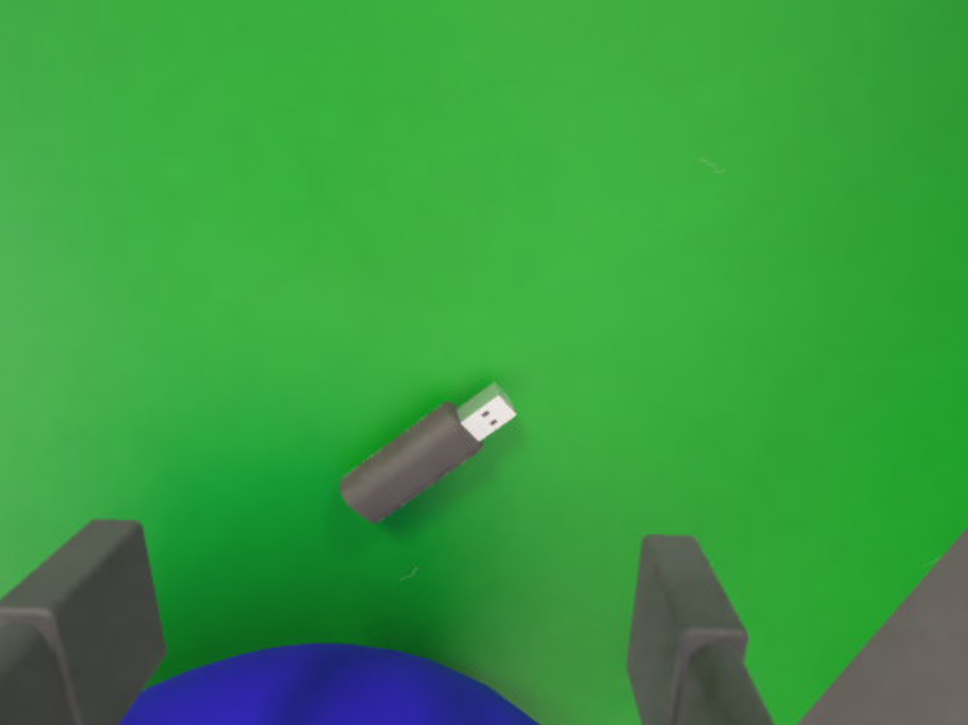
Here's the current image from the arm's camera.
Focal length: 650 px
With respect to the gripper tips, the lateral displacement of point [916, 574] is 7 inches right.
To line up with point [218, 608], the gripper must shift left.
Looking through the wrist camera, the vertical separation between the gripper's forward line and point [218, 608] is 2 inches down.
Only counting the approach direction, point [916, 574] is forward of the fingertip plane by 6 inches.
